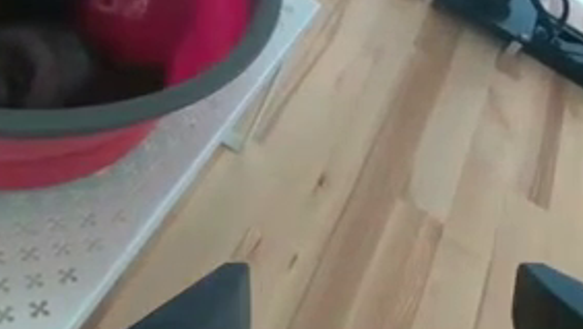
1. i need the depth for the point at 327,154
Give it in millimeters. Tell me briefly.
The estimated depth of the point at 327,154 from the camera is 531 mm.
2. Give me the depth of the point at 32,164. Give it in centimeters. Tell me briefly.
The distance from the camera to the point at 32,164 is 23.6 cm.
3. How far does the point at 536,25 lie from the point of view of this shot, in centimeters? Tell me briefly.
In this image, the depth of the point at 536,25 is roughly 72.7 cm.
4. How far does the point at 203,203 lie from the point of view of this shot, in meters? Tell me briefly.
The point at 203,203 sits 0.461 m from the camera.
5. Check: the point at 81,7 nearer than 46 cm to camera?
yes
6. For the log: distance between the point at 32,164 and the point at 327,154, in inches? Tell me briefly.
The straight-line distance between the point at 32,164 and the point at 327,154 is 12.5 in.
